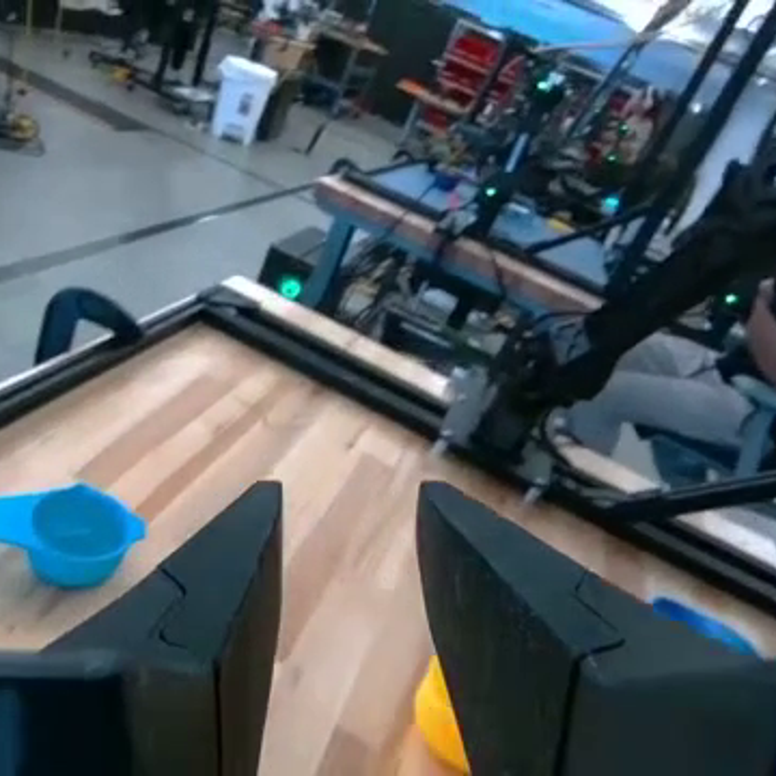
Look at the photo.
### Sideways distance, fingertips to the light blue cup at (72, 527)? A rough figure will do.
left: 6 in

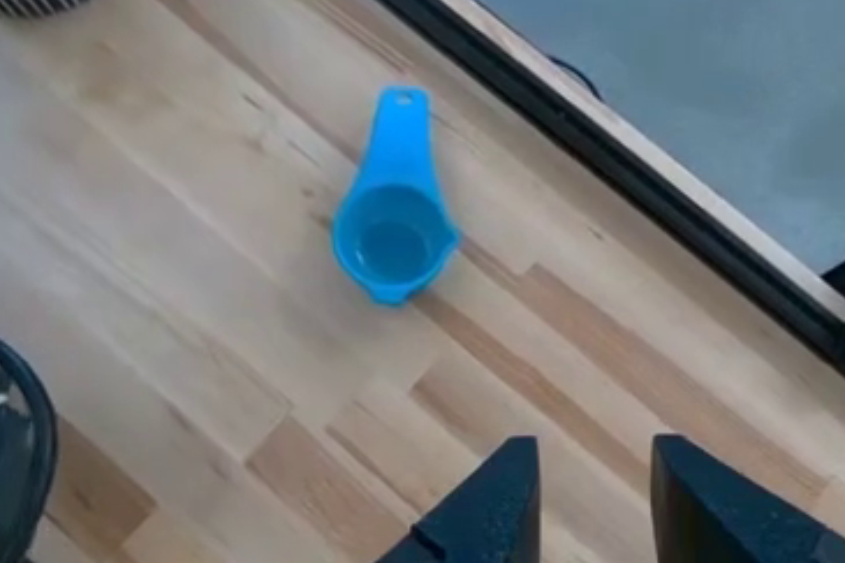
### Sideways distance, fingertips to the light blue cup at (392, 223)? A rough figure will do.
left: 4 in

